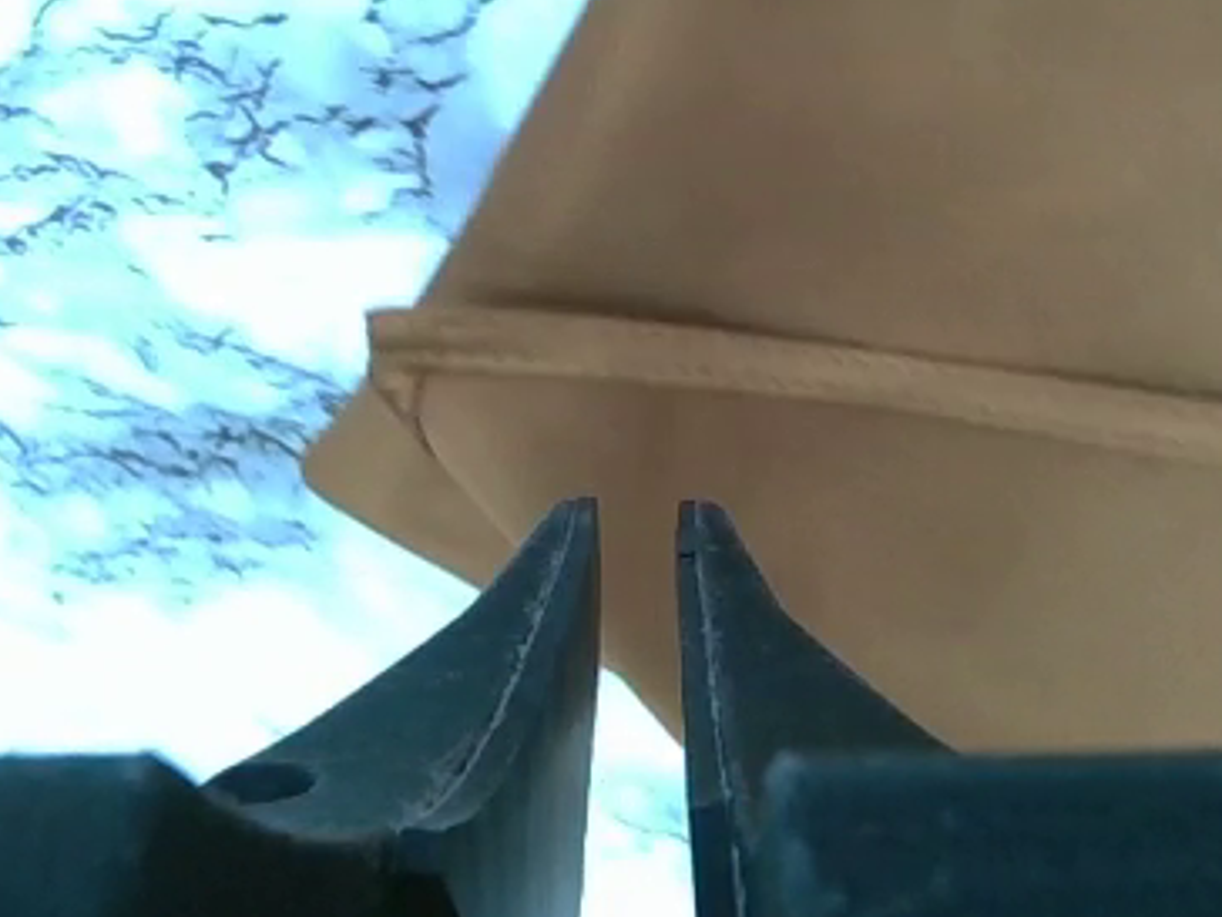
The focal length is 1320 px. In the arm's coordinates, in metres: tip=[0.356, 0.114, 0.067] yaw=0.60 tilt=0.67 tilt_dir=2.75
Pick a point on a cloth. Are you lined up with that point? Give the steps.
Cloth: pixel (1133, 156)
Going straight down, the gripper lands at: (768, 404)
Gap right in the image ≈ 0.045 m
Gap up in the image ≈ 0.038 m
Image right, in the arm's axes = (cos(yaw), sin(yaw)) = (cos(0.60), sin(0.60)) = (0.825, 0.565)
Image up, in the arm's axes = (-sin(yaw), cos(yaw)) = (-0.565, 0.825)
Move = gap right × image right + gap up × image up = 0.045 × (0.825, 0.565) + 0.038 × (-0.565, 0.825) = (0.016, 0.057) m
New position = tip + move = (0.356, 0.114) + (0.016, 0.057) = (0.372, 0.171) m
Length of the move = √(0.016² + 0.057²) = 0.059 m
Lined up (within 0.02 m)? 0.059 ≥ 0.02, so no
